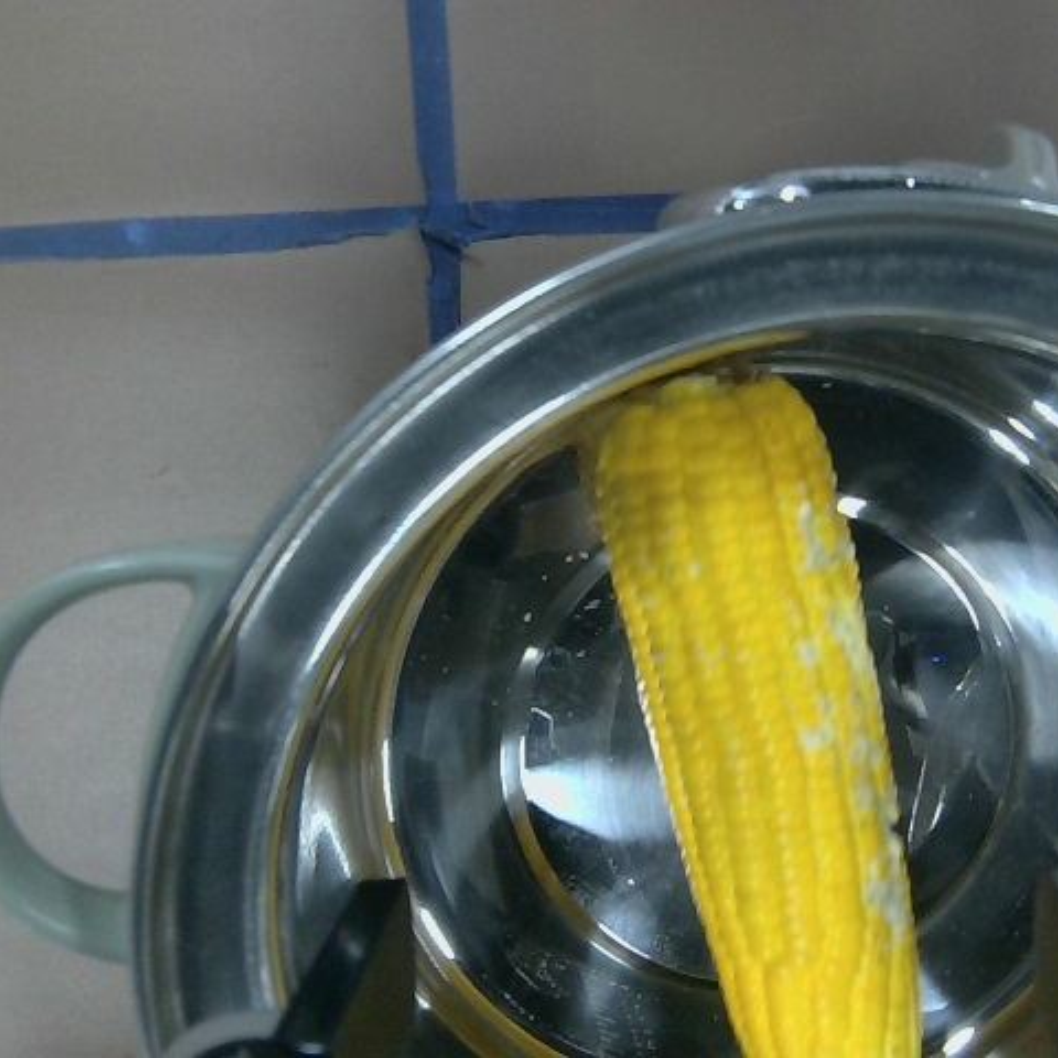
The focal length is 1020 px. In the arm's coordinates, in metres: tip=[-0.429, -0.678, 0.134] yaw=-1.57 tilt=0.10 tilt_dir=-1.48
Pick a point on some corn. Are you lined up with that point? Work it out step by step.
Corn: at (726, 534)
Spot straight below the gripper: (675, 789)
Error right in the picture ≈ 0.010 m
Error up in the picture ≈ 0.052 m
Picture right, in the arm's axes = (cos(yaw), sin(yaw)) = (cos(-1.57), sin(-1.57)) = (0.001, -1.000)
Picture up, in the arm's axes = (-sin(yaw), cos(yaw)) = (1.000, 0.001)
Move = error right × picture right + error up × picture up = 0.010 × (0.001, -1.000) + 0.052 × (1.000, 0.001) = (0.052, -0.010) m
Target = tip + move = (-0.429, -0.678) + (0.052, -0.010) = (-0.377, -0.688) m
Distance to move = √(0.052² + (-0.010)²) = 0.053 m
Lined up (within 0.02 m)? 0.053 ≥ 0.02, so no
